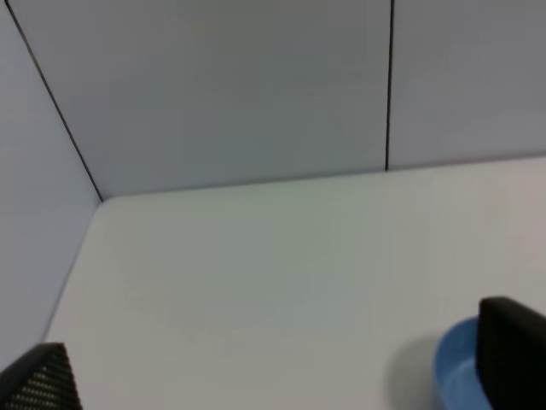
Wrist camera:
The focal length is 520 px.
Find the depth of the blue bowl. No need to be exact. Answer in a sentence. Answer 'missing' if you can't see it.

It's 19 inches away.

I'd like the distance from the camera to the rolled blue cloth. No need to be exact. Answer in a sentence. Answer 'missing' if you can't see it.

missing

